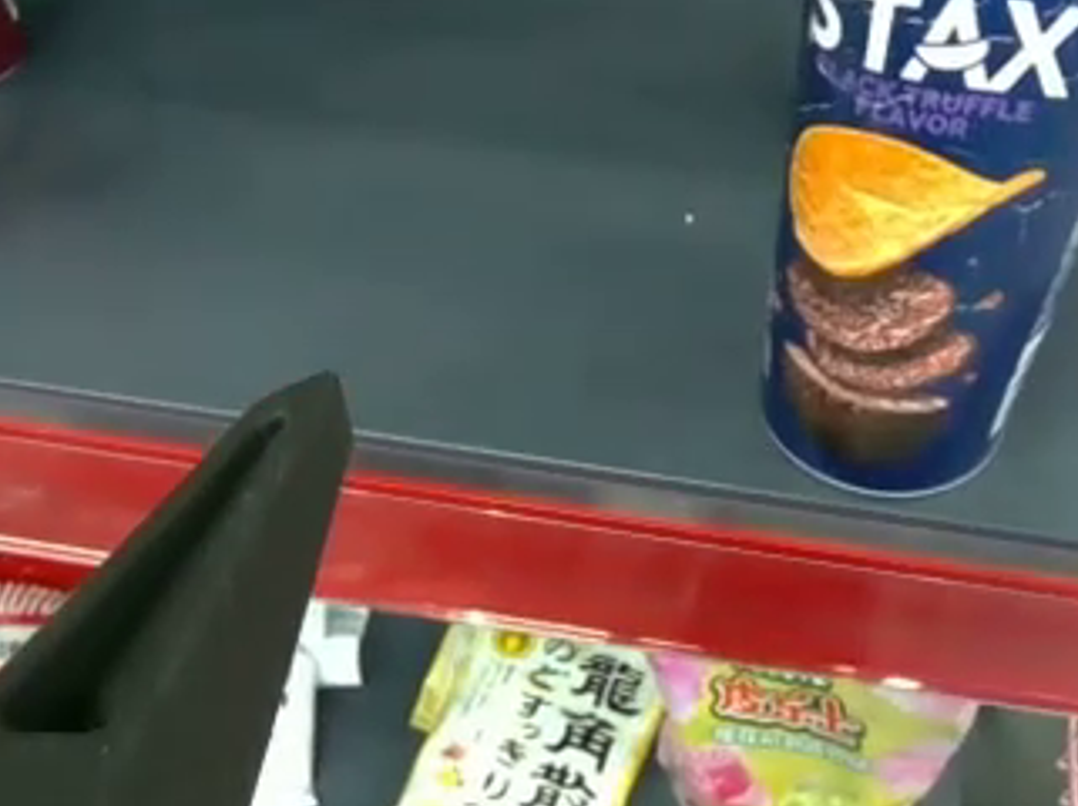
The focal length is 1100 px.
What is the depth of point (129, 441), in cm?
29.1
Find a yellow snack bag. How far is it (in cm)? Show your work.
Pixel: (800, 753)
Edges: (659, 750), (928, 791)
Size in the image = √((928 - 659)² + (791 - 750)²) = 272 px
Actual size ≈ 15.3 cm
Distance from the camera = focal length · actual size / size in the image = 1100 · 15.3 / 272 = 61.9 cm
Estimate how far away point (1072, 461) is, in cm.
30.2
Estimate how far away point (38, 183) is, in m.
0.355
